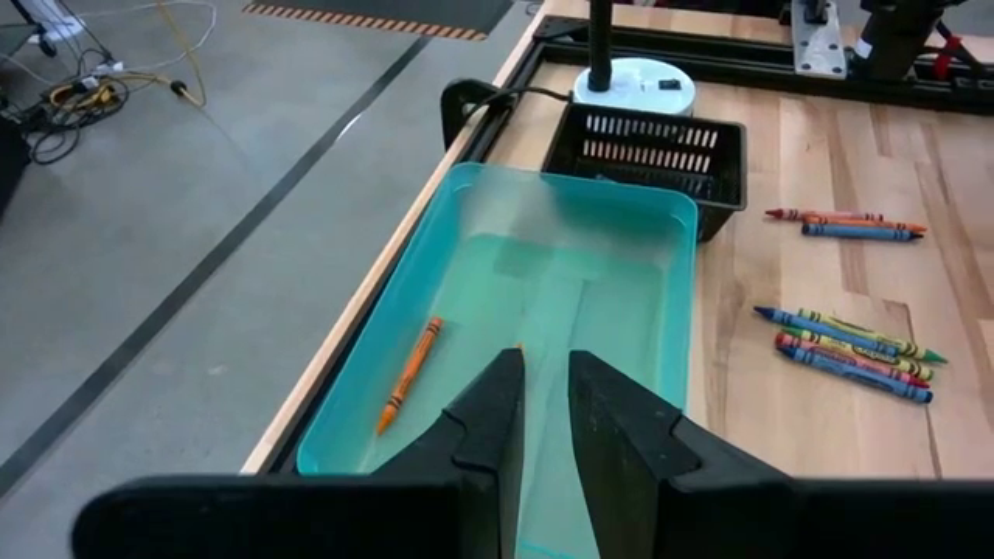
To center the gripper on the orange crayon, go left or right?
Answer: left
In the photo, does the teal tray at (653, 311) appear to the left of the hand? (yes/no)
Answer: no
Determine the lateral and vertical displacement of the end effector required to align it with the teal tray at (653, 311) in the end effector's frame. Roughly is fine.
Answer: right 101 mm; down 91 mm
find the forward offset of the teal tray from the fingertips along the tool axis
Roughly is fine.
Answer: 248 mm
